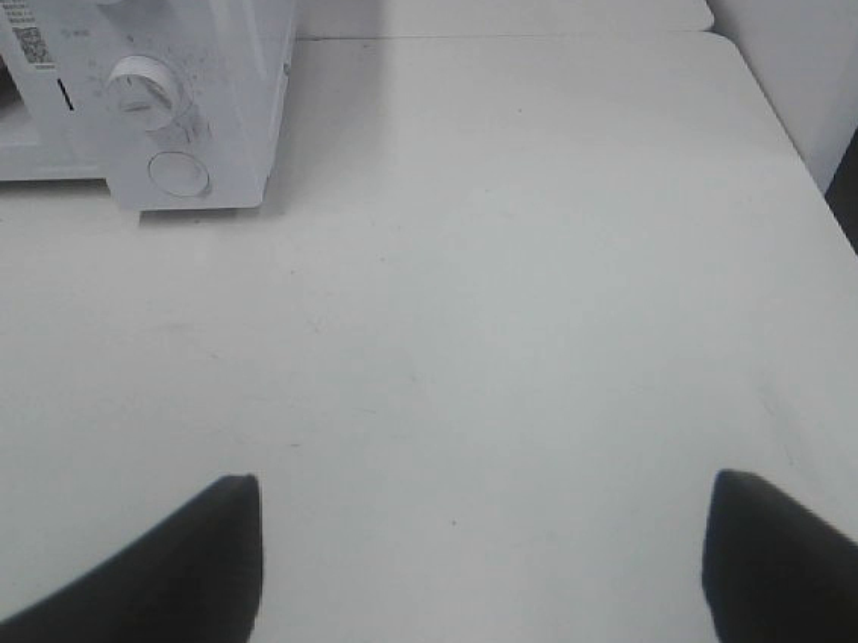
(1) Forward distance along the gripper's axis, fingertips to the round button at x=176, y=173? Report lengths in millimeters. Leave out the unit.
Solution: 392
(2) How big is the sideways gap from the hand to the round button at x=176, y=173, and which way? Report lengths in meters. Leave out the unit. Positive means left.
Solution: 0.188
